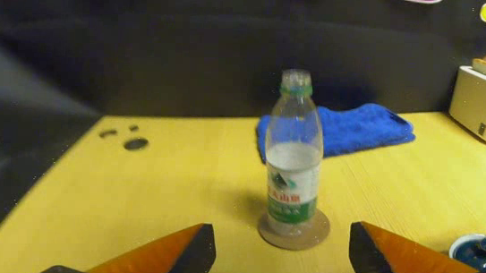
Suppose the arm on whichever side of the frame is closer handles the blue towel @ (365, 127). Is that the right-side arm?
Yes
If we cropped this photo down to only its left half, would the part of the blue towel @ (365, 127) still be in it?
No
